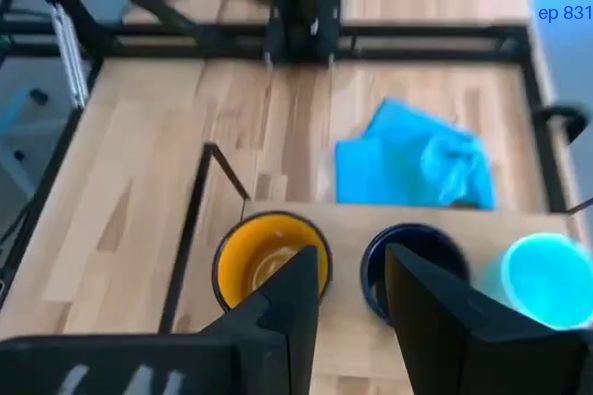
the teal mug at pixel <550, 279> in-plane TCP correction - right 22 centimeters, down 14 centimeters
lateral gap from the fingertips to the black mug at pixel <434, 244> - right 10 centimeters
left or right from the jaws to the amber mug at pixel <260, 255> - left
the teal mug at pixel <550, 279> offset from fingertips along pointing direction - 20 centimeters
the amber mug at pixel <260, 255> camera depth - 38 centimeters
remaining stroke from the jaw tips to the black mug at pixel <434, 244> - 21 centimeters
